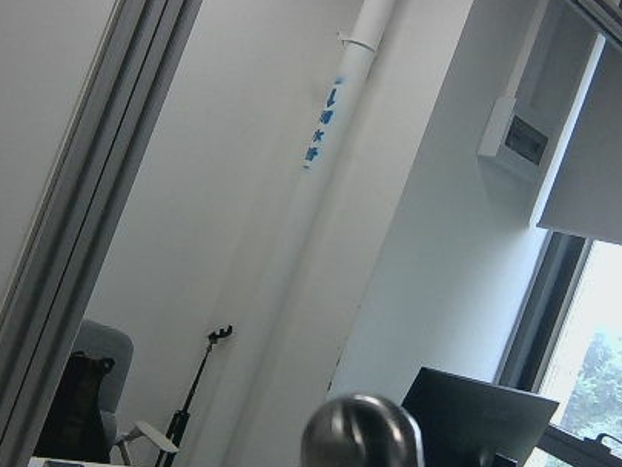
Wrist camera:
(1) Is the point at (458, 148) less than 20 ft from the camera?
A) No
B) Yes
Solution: B)
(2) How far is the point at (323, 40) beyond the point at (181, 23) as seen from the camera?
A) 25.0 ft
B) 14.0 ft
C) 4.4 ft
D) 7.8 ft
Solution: D)
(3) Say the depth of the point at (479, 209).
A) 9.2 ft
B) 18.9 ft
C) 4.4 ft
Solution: A)
